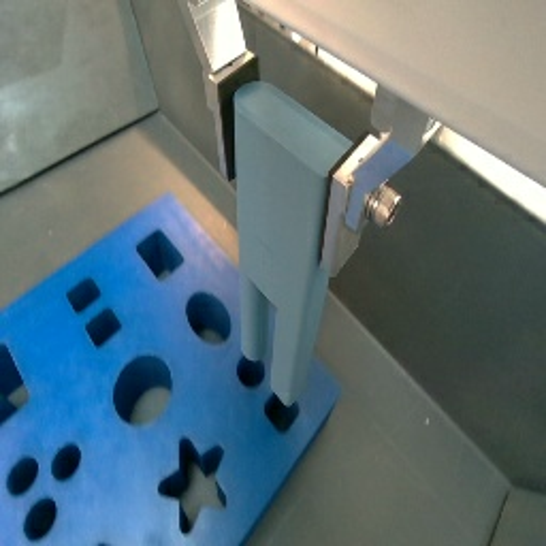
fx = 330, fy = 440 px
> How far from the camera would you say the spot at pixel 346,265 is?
Maybe 339 millimetres.
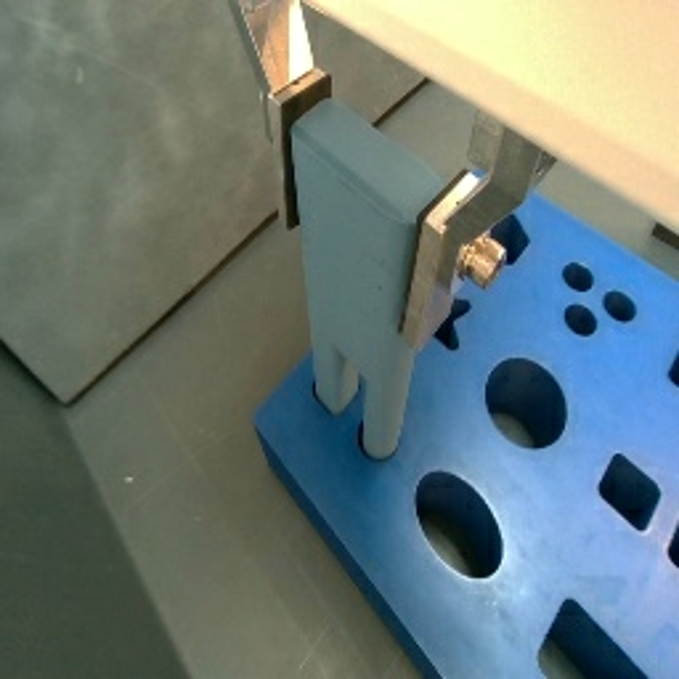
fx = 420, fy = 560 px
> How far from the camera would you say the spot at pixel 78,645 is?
Maybe 178 millimetres.
